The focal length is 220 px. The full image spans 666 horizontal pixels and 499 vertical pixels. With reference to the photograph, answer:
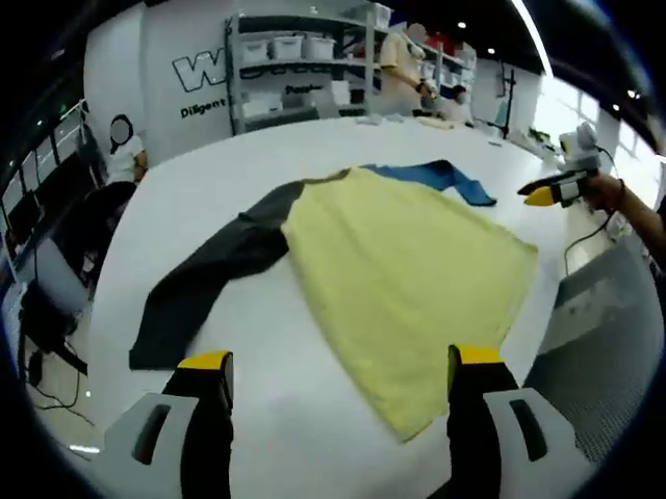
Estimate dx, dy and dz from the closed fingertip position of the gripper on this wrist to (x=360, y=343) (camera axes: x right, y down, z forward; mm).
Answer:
(24, 37, 66)

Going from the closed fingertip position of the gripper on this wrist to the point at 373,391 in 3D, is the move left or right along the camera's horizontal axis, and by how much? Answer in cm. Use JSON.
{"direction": "right", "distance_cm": 3.2}

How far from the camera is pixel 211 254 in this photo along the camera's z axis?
0.875 feet

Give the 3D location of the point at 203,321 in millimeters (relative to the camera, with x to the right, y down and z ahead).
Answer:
(-146, 79, 199)

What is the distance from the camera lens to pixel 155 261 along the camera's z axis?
10.43 inches

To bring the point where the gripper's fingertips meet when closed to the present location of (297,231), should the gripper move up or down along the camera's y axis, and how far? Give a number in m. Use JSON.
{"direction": "up", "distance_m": 0.074}

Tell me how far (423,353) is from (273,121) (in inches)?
105.04

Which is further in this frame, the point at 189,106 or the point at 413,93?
the point at 189,106

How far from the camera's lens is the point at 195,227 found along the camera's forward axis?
328mm

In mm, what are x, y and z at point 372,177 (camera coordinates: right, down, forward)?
(71, -147, 434)

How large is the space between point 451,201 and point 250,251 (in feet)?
1.166

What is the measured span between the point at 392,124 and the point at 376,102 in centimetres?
37.7

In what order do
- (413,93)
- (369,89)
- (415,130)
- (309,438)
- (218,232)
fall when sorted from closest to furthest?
1. (309,438)
2. (218,232)
3. (415,130)
4. (413,93)
5. (369,89)

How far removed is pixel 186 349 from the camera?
17.2 centimetres

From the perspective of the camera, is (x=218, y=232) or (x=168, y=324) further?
(x=218, y=232)

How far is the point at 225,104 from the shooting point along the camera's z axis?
1.858 meters

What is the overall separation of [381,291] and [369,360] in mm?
79

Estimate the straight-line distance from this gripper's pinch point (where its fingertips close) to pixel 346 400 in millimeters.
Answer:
80

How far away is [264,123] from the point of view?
2114mm

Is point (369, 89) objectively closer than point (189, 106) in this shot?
No

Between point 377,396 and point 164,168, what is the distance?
956 mm

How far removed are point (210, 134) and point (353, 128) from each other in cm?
200.2

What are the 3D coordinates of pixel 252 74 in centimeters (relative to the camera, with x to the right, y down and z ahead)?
(-97.7, -200.2, 180.2)

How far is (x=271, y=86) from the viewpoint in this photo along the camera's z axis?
203.1 centimetres

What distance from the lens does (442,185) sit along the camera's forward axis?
17.29 inches

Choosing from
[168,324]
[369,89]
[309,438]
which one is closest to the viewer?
[309,438]

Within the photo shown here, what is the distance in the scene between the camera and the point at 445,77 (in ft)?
8.680
